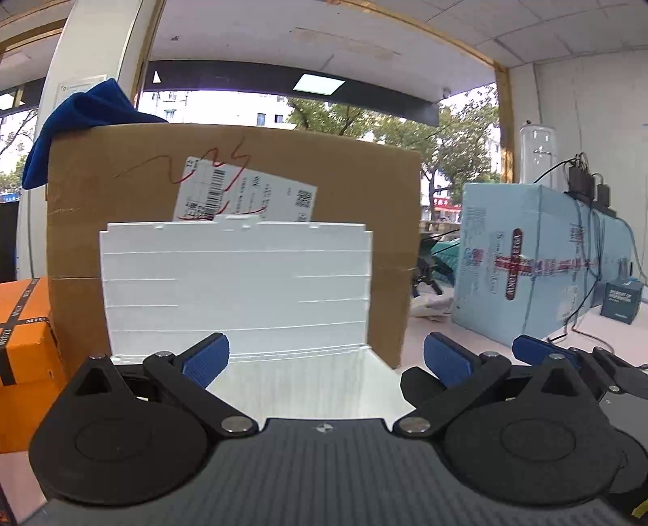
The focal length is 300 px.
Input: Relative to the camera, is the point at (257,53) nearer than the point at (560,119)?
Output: no
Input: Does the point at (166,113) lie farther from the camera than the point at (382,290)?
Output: yes
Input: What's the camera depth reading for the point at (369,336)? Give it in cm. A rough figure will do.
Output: 35
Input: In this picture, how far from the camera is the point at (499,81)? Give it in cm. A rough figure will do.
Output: 242
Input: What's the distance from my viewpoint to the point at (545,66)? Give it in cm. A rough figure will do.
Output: 191
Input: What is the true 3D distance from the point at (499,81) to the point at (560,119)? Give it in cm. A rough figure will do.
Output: 86
